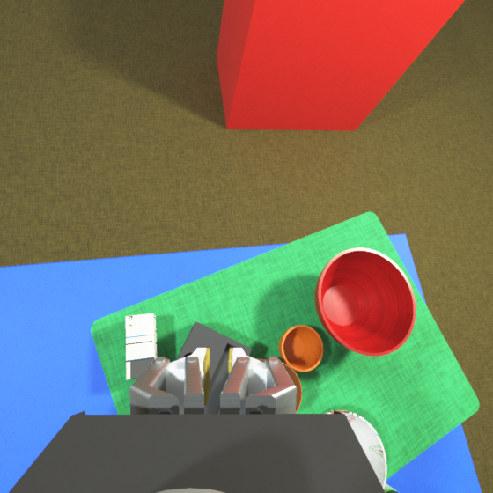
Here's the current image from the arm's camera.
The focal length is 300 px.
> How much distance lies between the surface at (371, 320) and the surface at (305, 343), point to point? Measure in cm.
13 centimeters
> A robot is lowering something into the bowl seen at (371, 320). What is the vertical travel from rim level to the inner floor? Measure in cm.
9 centimeters
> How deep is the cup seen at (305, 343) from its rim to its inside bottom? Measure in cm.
5 centimeters
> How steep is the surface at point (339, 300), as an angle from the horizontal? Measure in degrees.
0 degrees
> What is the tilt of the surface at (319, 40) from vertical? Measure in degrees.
0 degrees
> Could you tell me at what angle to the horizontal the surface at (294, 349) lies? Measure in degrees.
0 degrees
